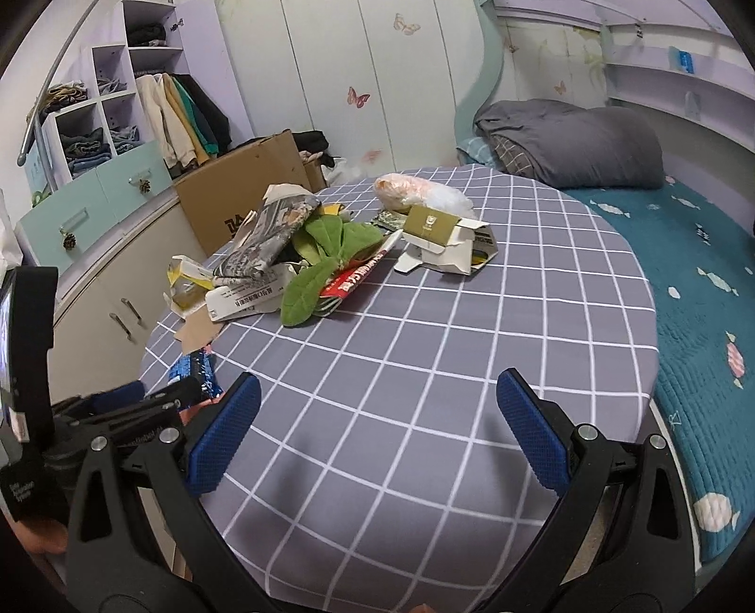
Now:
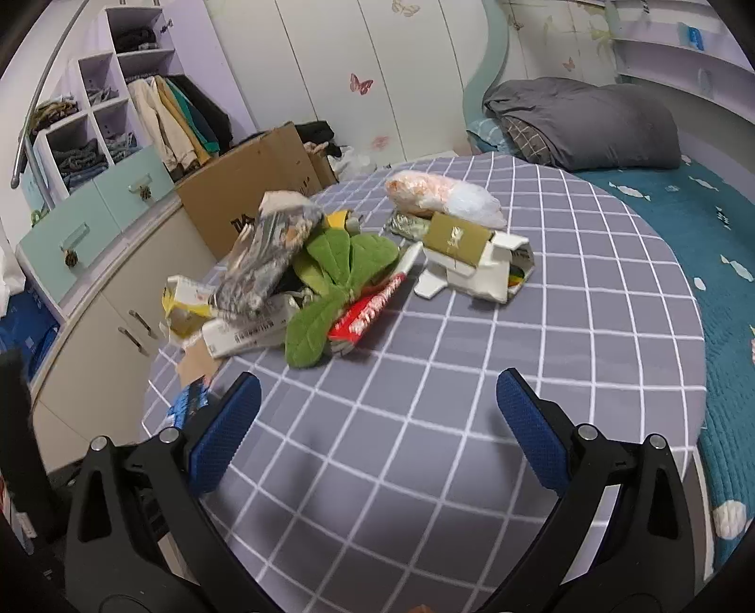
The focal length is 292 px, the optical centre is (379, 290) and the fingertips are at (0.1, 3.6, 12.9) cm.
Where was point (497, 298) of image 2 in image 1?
[462, 271]
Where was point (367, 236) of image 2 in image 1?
[357, 224]
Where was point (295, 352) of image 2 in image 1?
[289, 312]
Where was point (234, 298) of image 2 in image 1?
[240, 265]
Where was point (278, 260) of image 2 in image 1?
[281, 234]
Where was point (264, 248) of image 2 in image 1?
[268, 228]
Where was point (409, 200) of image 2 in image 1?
[394, 197]
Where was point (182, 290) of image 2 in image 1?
[186, 266]
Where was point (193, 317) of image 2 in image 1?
[194, 291]
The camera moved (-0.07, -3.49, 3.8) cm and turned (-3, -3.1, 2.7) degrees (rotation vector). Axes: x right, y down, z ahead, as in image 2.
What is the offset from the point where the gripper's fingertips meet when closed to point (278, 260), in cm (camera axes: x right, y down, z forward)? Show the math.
Same point in image 1: (281, 234)
Lens distortion: small
Corrected for the turn = (281, 234) rotated by (3, 3.1, -2.7) degrees = (294, 223)
Shift in y = 223 − 260 = -37 px
Pixels from centre = 223 − 290 = -67 px
Depth = (focal length × move down − pixels from centre × move ahead) / shift = (292 × (-3.49) − (-67) × 3.8) / (-37) = (-1019.08 − (-254.6)) / (-37) = -764.48 / (-37) = 20.7 cm
Right of the camera ≈ -7.5 cm
Down from the camera ≈ -2.2 cm
Offset = (right, down, depth) − fingertips = (-7.5, -2.2, 20.7) − (0.1, 3.6, 12.9) = (-7.6, -5.8, 7.8) cm
Would closing now pinch that exact spot? no
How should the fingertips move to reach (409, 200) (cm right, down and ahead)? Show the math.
Same point in image 1: (394, 197)
Lens distortion: small
Corrected for the turn = (394, 197) rotated by (3, 3.1, -2.7) degrees = (405, 178)
Shift in y = 178 − 200 = -22 px
Pixels from centre = 178 − 290 = -112 px
Depth = (focal length × move down − pixels from centre × move ahead) / shift = (292 × (-3.49) − (-112) × 3.8) / (-22) = (-1019.08 − (-425.6)) / (-22) = -593.48 / (-22) = 27.0 cm
Right of the camera ≈ 2.9 cm
Down from the camera ≈ -8.7 cm
Offset = (right, down, depth) − fingertips = (2.9, -8.7, 27.0) − (0.1, 3.6, 12.9) = (2.8, -12.3, 14.1) cm
Would closing now pinch that exact spot? no
